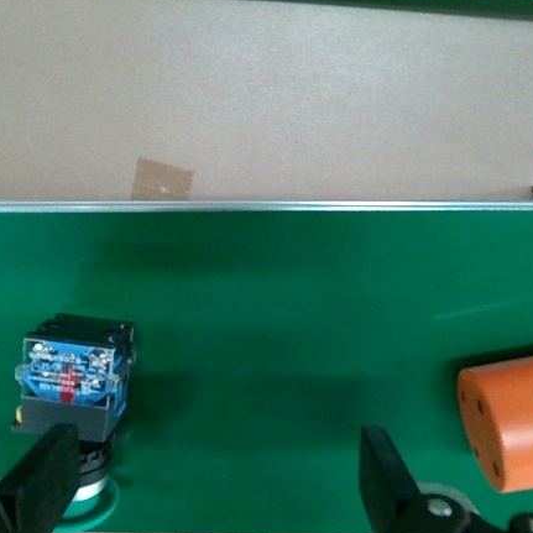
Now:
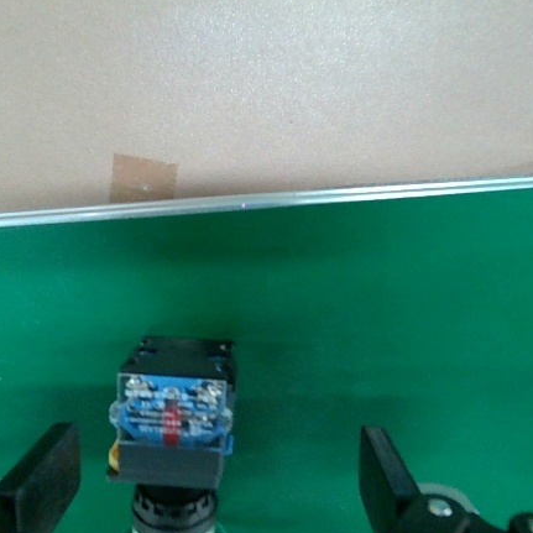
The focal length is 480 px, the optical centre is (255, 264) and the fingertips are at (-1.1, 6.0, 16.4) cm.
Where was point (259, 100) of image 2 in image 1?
[269, 121]
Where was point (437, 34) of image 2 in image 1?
[425, 76]
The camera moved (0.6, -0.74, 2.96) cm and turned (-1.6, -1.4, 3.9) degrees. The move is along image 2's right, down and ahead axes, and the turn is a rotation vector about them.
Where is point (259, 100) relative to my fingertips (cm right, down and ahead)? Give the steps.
In image 1: (269, 121)
Lens distortion: small
Without the rotation = (269, 121) rotated by (1.6, 1.4, -3.9) degrees = (271, 105)
Disparity in x = 271 - 259 = 12 px
Pixels from centre = 271 - 255 = 16 px
Depth = (focal length * move right - pixels from centre * move ahead) / disparity = (480 * 0.6 - 16 * 2.96) / 12 = (288 - 47.36) / 12 = 240.64 / 12 = 20.1 cm
Right of the camera = (x - centre x) * depth / focal length = (259 - 255) * 20.1 / 480 = 0.2 cm
Down from the camera = (y - centre y) * depth / focal length = (100 - 264) * 20.1 / 480 = -6.9 cm
From the fingertips = (right, down, depth) - fingertips = (0.2, -6.9, 20.1) - (-1.1, 6.0, 16.4) = (1.3, -12.9, 3.7) cm
Is that point where the fingertips would close? no
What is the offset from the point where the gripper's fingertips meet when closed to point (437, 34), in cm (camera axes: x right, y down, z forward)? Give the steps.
In image 1: (425, 76)
Lens distortion: small, but the point shifts too little to triangulate reliably
Estimated depth: about 19.7 cm
Right of the camera: about 7.5 cm
Down from the camera: about -9.6 cm
From the fingertips = (right, down, depth) - fingertips = (7.5, -9.6, 19.7) - (-1.1, 6.0, 16.4) = (8.6, -15.6, 3.3) cm
Is that point where the fingertips would close? no
